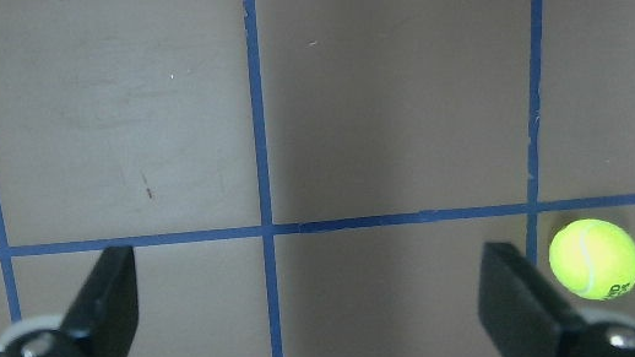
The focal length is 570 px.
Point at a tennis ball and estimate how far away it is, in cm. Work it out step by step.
Position in the image: (595, 258)
Edges: (594, 220), (594, 298)
Size in pixels = 298 - 220 = 78 px
True size ≈ 6.4 cm
Depth = focal length · true size / size in pixels = 570 · 6.4 / 78 = 46.8 cm
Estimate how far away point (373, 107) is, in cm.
49.5
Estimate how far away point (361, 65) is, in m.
0.488
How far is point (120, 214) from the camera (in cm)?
51.2
